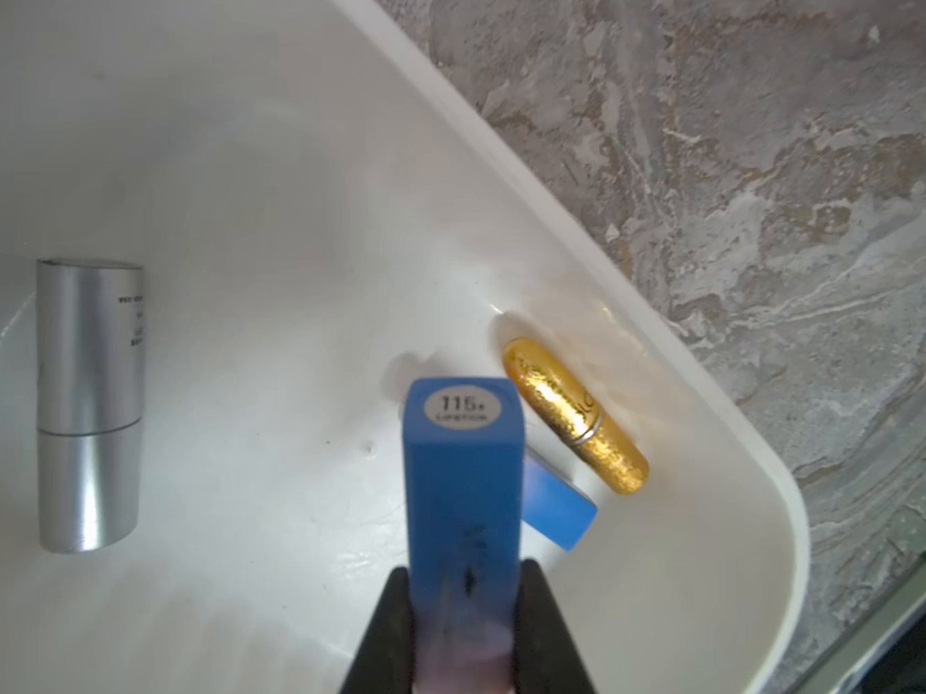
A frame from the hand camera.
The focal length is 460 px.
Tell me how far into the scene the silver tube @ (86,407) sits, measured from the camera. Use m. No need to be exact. 0.13 m
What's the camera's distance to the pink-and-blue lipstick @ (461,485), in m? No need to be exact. 0.07 m
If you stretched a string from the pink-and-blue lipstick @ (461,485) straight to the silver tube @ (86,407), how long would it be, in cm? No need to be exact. 13 cm
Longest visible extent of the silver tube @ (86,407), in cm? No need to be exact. 8 cm
